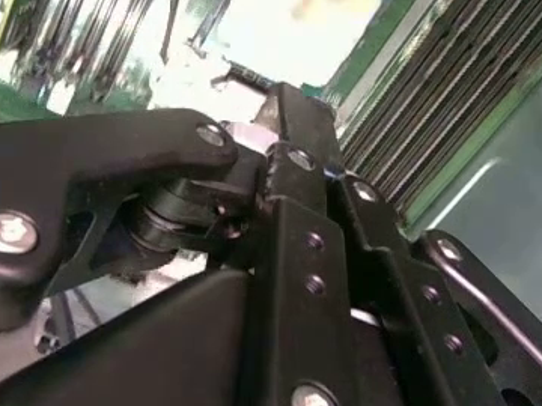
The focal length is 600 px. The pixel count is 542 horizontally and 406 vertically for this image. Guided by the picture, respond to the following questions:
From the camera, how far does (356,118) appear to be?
222mm

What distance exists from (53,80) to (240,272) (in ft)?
0.45

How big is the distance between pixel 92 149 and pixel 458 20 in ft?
0.50

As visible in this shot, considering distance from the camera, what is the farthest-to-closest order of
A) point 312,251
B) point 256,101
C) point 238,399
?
point 256,101
point 312,251
point 238,399

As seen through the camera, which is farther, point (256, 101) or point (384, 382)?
point (256, 101)

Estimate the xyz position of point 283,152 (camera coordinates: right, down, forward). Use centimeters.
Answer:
(0.3, -1.1, 12.8)

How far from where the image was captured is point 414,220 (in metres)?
0.25

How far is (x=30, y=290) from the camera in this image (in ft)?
0.23

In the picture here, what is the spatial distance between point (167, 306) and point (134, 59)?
0.15 metres

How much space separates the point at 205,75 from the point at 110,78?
1.38 inches

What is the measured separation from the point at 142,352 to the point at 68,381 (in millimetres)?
10

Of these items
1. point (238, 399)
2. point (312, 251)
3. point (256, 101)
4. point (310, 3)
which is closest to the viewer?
point (238, 399)

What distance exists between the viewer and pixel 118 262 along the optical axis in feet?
0.35

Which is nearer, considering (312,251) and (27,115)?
(312,251)

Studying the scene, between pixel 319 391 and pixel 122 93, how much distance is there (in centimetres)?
16.9

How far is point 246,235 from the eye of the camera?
109 millimetres

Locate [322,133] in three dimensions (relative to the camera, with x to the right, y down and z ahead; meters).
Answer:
(0.013, -0.018, 0.151)

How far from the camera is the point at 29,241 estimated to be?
0.07 metres

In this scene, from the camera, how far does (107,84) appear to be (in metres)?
0.21

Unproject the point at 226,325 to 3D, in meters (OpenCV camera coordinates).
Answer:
(-0.006, 0.016, 0.082)

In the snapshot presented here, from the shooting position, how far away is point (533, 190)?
20.4 cm

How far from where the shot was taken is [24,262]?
0.230 feet

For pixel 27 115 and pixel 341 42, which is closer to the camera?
pixel 341 42
